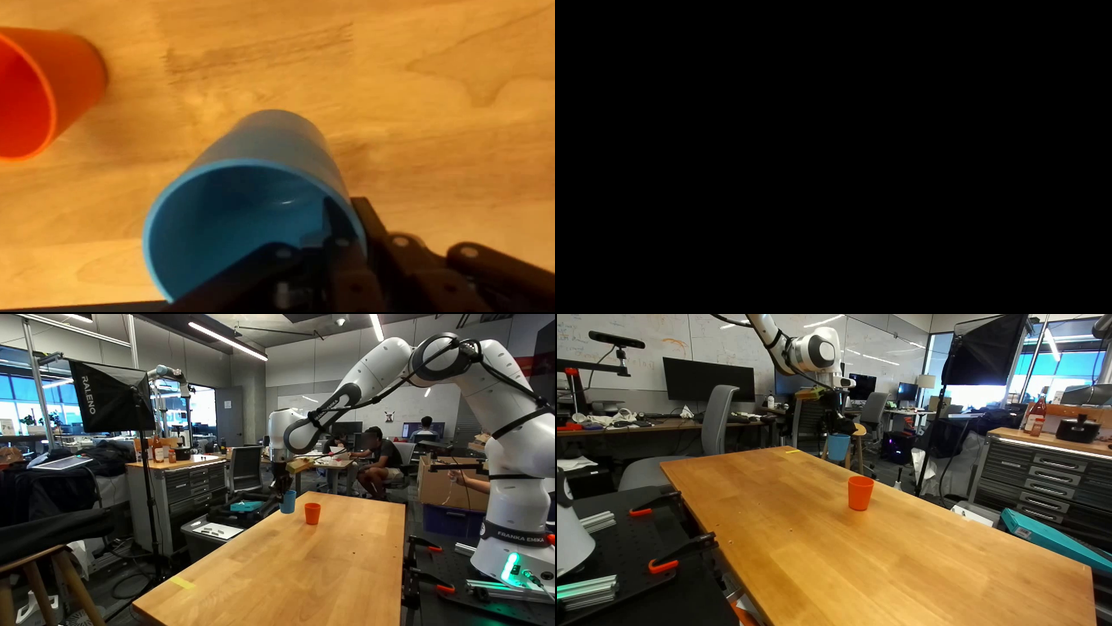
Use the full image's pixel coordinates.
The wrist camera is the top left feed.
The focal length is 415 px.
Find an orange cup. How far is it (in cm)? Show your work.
Location: (70, 69)
Opposite edges: (10, 159), (17, 27)
Span in pixels = sqrt((17 - 10)^2 + (159 - 27)^2) = 132 px
Physical span: about 8.0 cm
Depth = focal length * physical span / span in pixels = 415 * 8.0 / 132 = 25.2 cm
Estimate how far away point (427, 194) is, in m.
0.324
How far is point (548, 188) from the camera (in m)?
0.310
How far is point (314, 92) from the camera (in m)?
0.299
